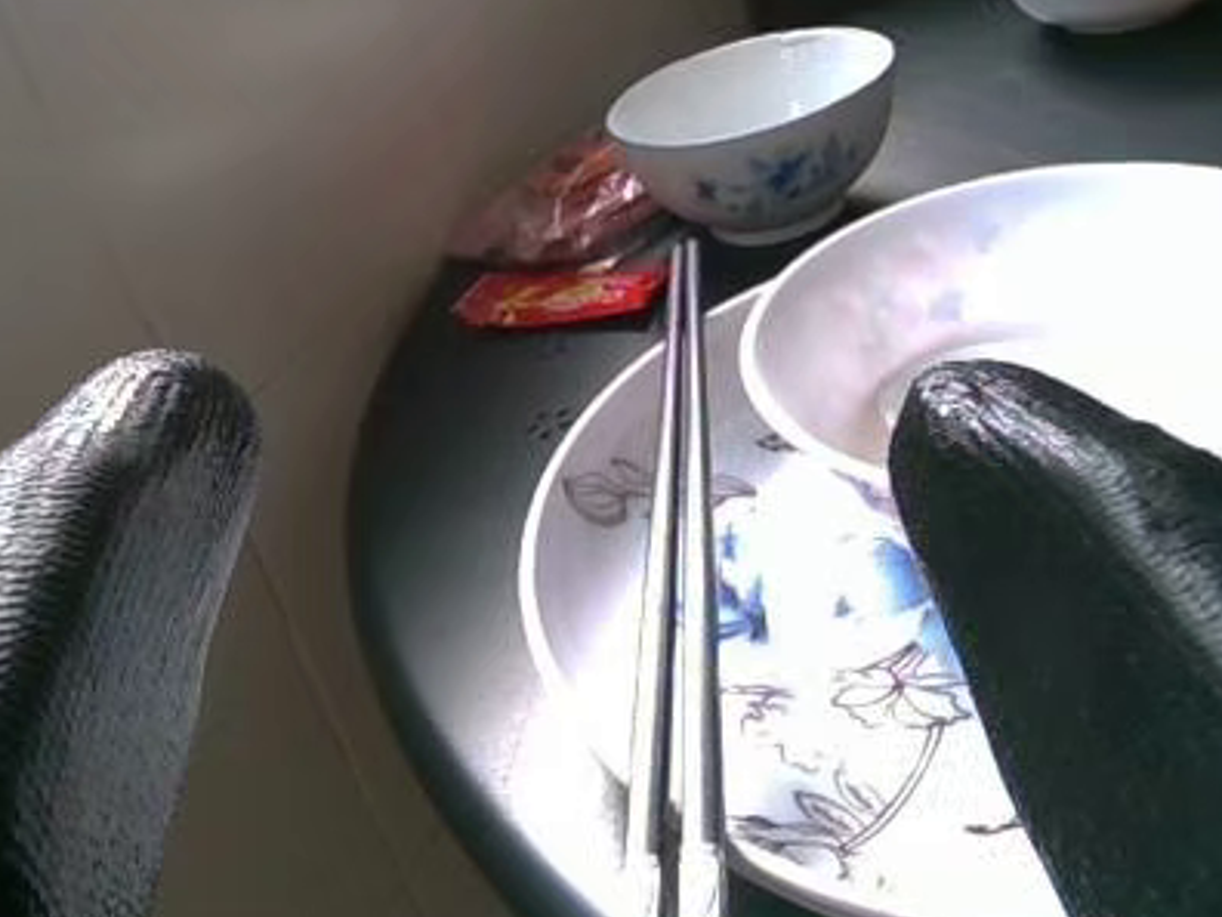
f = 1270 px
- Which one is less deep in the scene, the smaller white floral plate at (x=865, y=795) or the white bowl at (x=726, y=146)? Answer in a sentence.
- Pretty sure it's the smaller white floral plate.
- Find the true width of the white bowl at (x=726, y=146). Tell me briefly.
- Somewhere near 3.7 inches.
